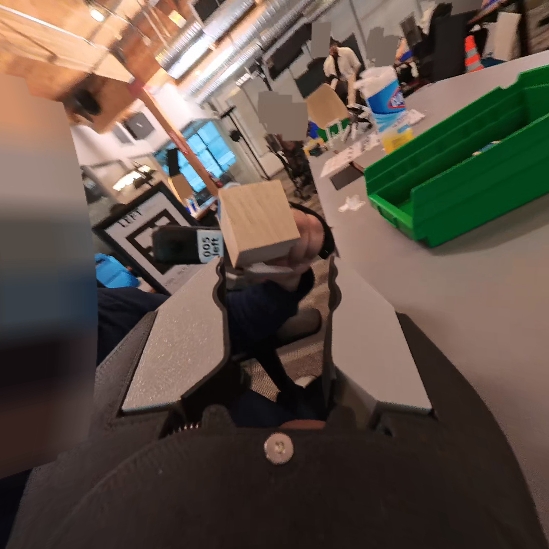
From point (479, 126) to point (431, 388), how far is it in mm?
580

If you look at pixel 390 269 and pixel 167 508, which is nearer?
pixel 167 508

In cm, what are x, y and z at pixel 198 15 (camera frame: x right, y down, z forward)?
(-100.4, -342.1, 335.1)

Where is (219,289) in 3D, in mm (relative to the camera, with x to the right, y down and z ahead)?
(-24, 7, 105)

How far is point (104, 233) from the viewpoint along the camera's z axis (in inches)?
27.64

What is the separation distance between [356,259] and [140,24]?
5.586 m

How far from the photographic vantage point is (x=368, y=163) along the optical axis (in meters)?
0.865

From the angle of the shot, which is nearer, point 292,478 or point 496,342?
point 292,478

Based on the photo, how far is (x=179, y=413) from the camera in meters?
0.061

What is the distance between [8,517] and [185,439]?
0.291 metres

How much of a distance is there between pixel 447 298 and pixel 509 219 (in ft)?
0.502

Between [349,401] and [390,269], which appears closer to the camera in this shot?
[349,401]

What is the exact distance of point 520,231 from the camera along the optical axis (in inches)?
11.52

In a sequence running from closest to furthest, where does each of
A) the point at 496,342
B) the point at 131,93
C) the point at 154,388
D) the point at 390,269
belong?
the point at 154,388 < the point at 496,342 < the point at 390,269 < the point at 131,93

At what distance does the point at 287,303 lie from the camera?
367mm

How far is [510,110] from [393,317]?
582mm

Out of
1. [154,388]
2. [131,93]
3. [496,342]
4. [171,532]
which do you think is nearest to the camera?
[171,532]

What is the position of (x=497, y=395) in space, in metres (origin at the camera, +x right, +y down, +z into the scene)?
(0.175, 0.096, 0.187)

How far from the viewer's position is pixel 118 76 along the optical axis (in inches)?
154.08

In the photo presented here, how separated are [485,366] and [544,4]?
7.909 metres

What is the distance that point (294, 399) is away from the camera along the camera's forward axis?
1.452 ft

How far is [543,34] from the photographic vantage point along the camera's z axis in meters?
3.543
